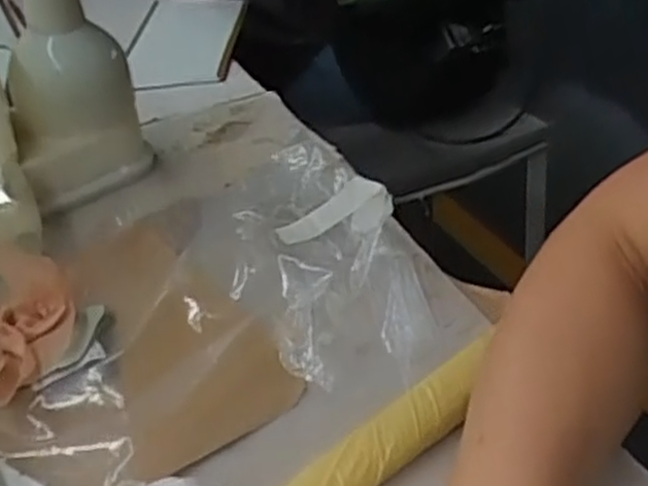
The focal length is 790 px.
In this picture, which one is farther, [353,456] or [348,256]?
[348,256]

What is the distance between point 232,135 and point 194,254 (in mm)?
236

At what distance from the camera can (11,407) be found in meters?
0.395

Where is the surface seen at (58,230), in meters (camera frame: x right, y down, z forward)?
(-0.190, -0.009, 0.554)

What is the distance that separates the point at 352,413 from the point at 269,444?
0.044m

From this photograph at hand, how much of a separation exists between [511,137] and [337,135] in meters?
0.219

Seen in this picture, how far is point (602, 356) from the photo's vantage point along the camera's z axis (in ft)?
1.043

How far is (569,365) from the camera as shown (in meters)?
0.315

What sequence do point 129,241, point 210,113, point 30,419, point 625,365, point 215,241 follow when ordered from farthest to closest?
point 210,113 > point 129,241 > point 215,241 > point 30,419 > point 625,365

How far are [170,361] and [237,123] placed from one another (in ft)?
1.121

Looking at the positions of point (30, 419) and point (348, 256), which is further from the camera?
point (348, 256)

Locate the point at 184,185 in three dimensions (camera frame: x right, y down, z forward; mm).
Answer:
(-104, -43, 585)

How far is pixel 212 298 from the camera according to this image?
0.430 meters

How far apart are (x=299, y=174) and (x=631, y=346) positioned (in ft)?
0.815

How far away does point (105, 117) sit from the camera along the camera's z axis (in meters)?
0.605

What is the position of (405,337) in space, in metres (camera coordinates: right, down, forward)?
(0.043, 0.050, 0.418)

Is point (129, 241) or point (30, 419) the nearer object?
point (30, 419)

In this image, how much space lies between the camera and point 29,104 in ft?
1.916

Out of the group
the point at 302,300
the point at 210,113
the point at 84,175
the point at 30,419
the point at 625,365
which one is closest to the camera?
the point at 625,365

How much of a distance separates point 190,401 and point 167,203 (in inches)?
7.98

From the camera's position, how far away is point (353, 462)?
1.113 ft

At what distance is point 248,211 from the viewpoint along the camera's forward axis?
1.593 ft

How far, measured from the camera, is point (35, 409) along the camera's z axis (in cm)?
38.6
